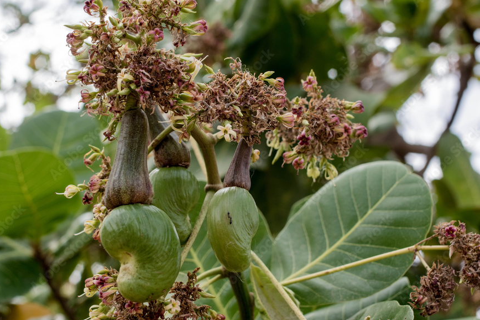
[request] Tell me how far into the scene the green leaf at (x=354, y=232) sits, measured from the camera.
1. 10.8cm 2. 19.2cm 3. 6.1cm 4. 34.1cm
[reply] 4
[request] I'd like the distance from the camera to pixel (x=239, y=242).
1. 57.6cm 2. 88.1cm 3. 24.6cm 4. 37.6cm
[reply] 3
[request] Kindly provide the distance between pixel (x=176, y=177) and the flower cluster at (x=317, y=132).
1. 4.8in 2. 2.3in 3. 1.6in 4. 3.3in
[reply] 2
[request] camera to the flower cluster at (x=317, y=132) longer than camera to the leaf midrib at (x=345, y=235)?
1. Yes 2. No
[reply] 2
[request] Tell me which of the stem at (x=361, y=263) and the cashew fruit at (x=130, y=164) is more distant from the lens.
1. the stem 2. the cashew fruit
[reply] 1
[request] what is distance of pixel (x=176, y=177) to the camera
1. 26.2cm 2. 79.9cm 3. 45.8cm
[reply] 1
